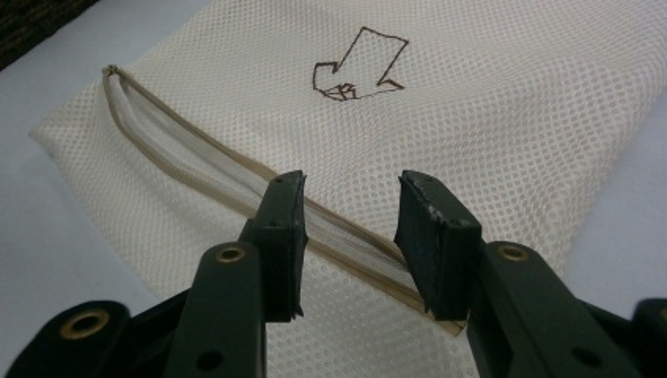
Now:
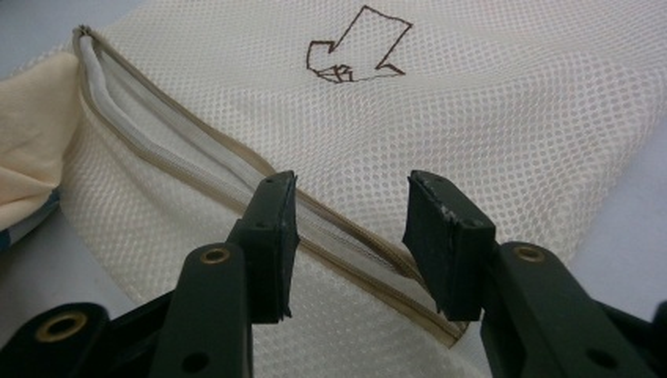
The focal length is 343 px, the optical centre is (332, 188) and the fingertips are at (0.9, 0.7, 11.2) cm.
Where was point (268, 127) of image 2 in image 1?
[281, 145]
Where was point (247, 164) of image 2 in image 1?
[264, 181]
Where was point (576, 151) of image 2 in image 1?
[567, 150]
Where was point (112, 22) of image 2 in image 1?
[136, 60]
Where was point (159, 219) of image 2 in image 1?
[185, 230]
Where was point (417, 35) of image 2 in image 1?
[414, 51]
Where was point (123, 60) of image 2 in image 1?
[148, 93]
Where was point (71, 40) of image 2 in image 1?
[101, 78]
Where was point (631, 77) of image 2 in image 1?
[615, 78]
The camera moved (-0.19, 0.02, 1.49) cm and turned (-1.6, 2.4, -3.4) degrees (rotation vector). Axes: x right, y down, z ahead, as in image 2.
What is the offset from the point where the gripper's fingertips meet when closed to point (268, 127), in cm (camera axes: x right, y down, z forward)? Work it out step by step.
Match in image 1: (281, 145)
Lens distortion: small
With the camera's turn undone = (281, 145) rotated by (1.6, -2.4, 3.4) degrees = (269, 131)
Parallax in y = 131 - 127 = 4 px, too small to triangulate
Depth ≈ 17.6 cm
Right of the camera = (x - centre x) · depth / focal length = (268 - 332) · 17.6 / 343 = -3.3 cm
Down from the camera = (y - centre y) · depth / focal length = (127 - 188) · 17.6 / 343 = -3.1 cm
Offset = (right, down, depth) - fingertips = (-3.3, -3.1, 17.6) - (0.9, 0.7, 11.2) = (-4.2, -3.8, 6.4) cm
Between the fingers? no
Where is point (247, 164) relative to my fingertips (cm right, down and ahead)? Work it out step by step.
Match in image 1: (264, 181)
Lens distortion: small
With the camera's turn undone = (264, 181) rotated by (1.6, -2.4, 3.4) degrees = (250, 167)
Parallax in x = 250 - 247 = 3 px, too small to triangulate
Depth ≈ 16.4 cm
Right of the camera = (x - centre x) · depth / focal length = (247 - 332) · 16.4 / 343 = -4.1 cm
Down from the camera = (y - centre y) · depth / focal length = (164 - 188) · 16.4 / 343 = -1.1 cm
Offset = (right, down, depth) - fingertips = (-4.1, -1.1, 16.4) - (0.9, 0.7, 11.2) = (-5.0, -1.8, 5.2) cm
Between the fingers? no
